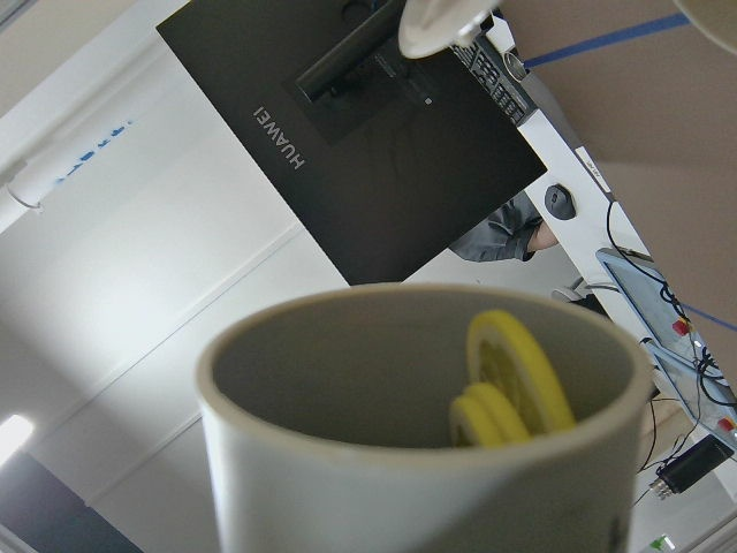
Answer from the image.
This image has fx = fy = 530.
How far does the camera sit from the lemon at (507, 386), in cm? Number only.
11.4

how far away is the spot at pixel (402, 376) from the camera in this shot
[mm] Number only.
141

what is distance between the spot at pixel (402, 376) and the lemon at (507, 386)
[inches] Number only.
1.3

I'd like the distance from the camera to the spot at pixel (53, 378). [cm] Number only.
259.5

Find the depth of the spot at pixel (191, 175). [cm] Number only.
247.7

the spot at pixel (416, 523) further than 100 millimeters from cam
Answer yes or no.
no

